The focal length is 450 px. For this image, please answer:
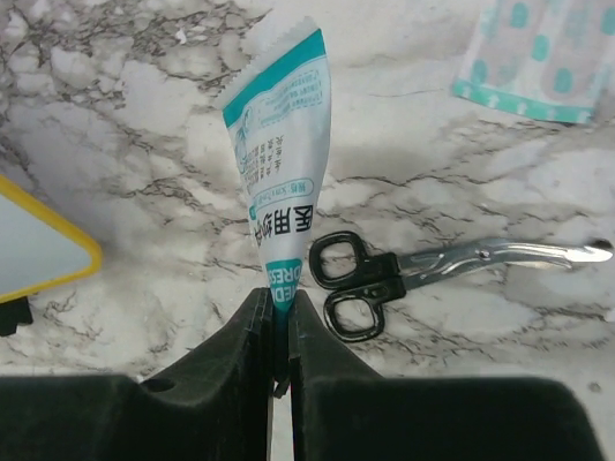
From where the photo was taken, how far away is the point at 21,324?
0.32 metres

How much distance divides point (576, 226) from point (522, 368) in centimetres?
7.6

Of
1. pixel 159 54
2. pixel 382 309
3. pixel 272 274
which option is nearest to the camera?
pixel 272 274

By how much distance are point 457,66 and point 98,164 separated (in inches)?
8.93

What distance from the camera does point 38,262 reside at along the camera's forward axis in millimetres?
260

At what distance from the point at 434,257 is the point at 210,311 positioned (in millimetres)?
138

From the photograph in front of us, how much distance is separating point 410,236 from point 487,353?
0.07 m

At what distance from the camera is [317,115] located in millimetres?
127

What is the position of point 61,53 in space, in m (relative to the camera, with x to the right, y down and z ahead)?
(-0.164, -0.118, 0.298)

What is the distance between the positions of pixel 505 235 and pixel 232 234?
151 mm

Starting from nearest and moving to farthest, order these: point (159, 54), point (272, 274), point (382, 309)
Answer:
point (272, 274), point (382, 309), point (159, 54)

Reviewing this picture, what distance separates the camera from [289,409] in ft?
0.88

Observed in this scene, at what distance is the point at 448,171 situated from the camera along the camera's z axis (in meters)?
0.23

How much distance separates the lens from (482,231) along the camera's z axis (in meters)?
0.23

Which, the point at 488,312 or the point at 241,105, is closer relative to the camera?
the point at 241,105

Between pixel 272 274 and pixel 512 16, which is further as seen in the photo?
pixel 512 16

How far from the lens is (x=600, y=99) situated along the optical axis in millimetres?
214

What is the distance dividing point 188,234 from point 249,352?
19.2 centimetres

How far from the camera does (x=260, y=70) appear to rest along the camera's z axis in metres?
0.14

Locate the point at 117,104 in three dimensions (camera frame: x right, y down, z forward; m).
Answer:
(-0.122, -0.081, 0.289)

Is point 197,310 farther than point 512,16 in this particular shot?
Yes

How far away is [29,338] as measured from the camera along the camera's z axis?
323mm

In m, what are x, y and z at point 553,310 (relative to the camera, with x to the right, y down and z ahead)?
(0.122, 0.040, 0.225)
